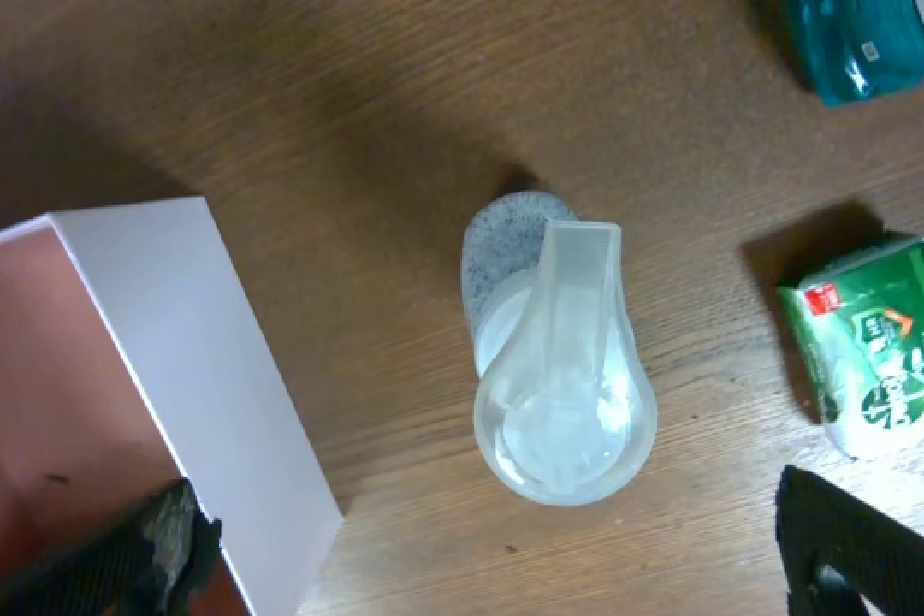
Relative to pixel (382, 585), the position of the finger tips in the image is higher.
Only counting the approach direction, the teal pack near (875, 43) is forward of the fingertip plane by 13.3 centimetres.
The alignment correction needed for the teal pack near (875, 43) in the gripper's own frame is 13.6 centimetres to the right and 7.5 centimetres up.
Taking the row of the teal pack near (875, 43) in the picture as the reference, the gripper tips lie below it.
